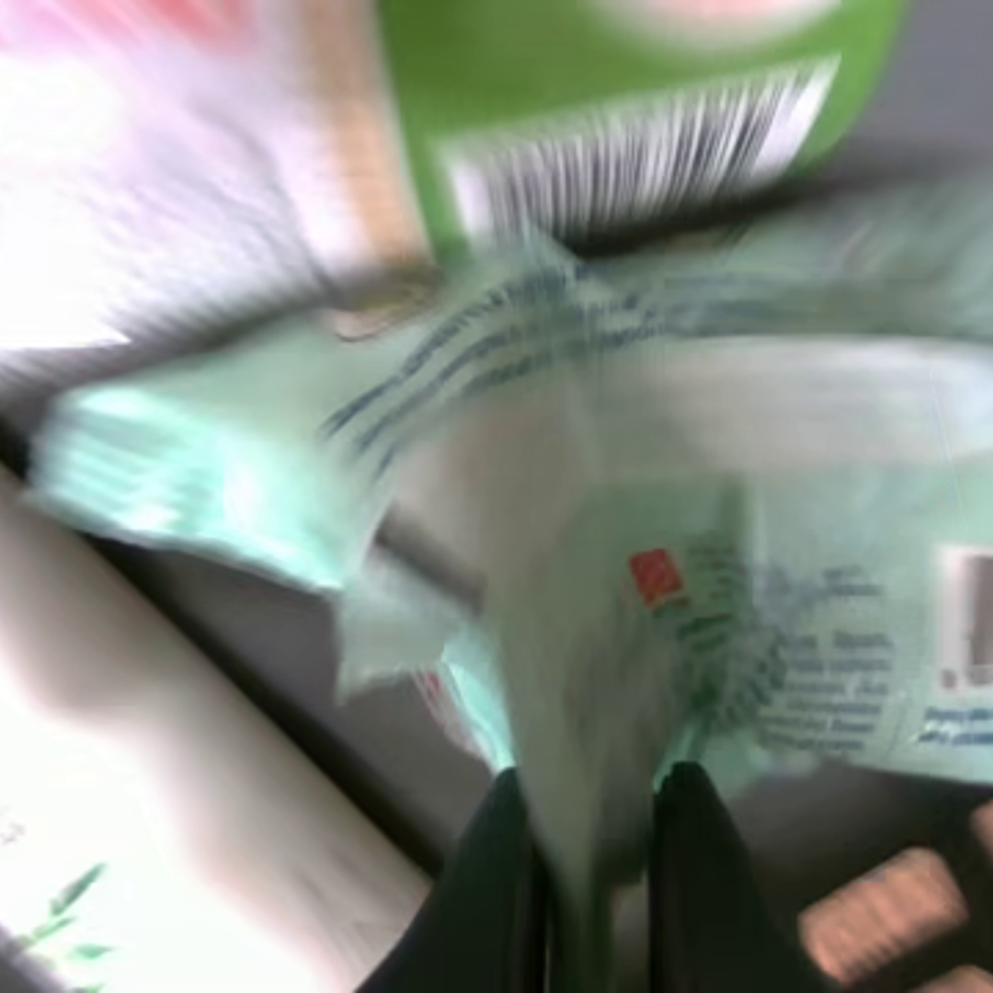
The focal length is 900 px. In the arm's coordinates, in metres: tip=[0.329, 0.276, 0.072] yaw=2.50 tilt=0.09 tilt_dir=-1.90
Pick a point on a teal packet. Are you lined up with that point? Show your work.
Teal packet: pixel (707, 439)
Going straight down, the gripper lands at: (585, 592)
Error right in the picture ≈ 0.017 m
Error up in the picture ≈ 0.027 m
Picture right, in the arm's axes = (cos(yaw), sin(yaw)) = (cos(2.50), sin(2.50)) = (-0.801, 0.598)
Picture up, in the arm's axes = (-sin(yaw), cos(yaw)) = (-0.598, -0.801)
Move = error right × picture right + error up × picture up = 0.017 × (-0.801, 0.598) + 0.027 × (-0.598, -0.801) = (-0.030, -0.011) m
New position = tip + move = (0.329, 0.276) + (-0.030, -0.011) = (0.299, 0.265) m
Length of the move = √((-0.030)² + (-0.011)²) = 0.032 m
Lined up (within 0.02 m)? 0.032 ≥ 0.02, so no
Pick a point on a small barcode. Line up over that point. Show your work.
Small barcode: pixel (597, 166)
Going straight down, the gripper lands at: (585, 592)
Error right in the picture ≈ 0.002 m
Error up in the picture ≈ 0.065 m
Picture right, in the arm's axes = (cos(yaw), sin(yaw)) = (cos(2.50), sin(2.50)) = (-0.801, 0.598)
Picture up, in the arm's axes = (-sin(yaw), cos(yaw)) = (-0.598, -0.801)
Move = error right × picture right + error up × picture up = 0.002 × (-0.801, 0.598) + 0.065 × (-0.598, -0.801) = (-0.040, -0.051) m
New position = tip + move = (0.329, 0.276) + (-0.040, -0.051) = (0.289, 0.225) m
Length of the move = √((-0.040)² + (-0.051)²) = 0.065 m
Already lined up (within 0.02 m)? 0.065 ≥ 0.02, so no
